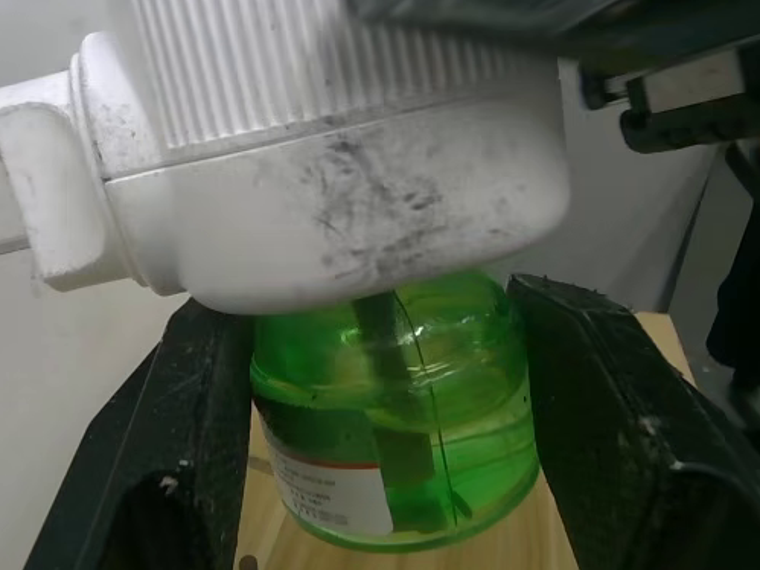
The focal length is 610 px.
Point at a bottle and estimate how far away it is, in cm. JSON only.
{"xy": [390, 395], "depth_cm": 8.1}
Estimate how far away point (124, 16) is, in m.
0.065
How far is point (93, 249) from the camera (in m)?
0.072
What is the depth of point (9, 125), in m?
0.071
